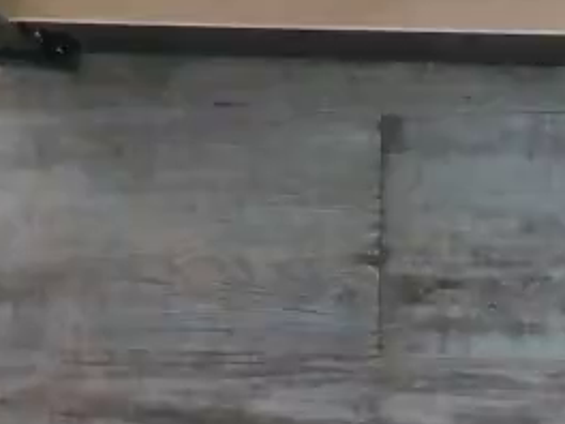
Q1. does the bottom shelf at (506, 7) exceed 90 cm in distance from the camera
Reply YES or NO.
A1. NO

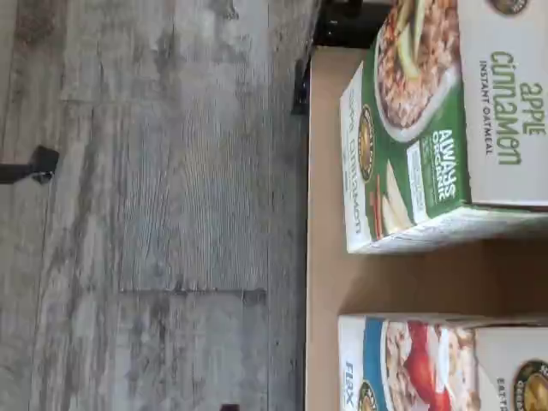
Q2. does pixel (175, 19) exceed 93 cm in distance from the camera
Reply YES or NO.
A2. NO

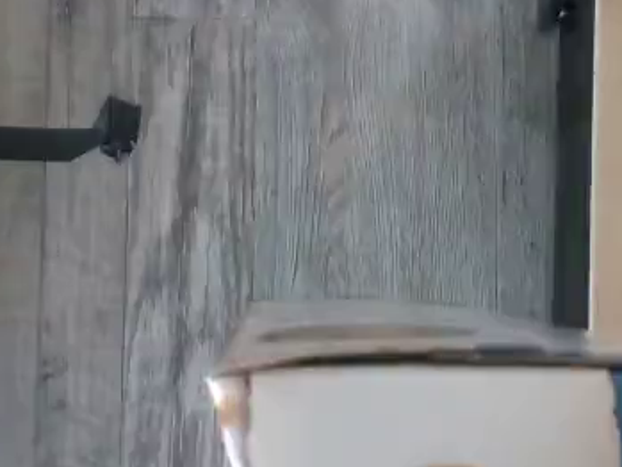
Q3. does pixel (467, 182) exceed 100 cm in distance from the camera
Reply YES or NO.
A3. NO

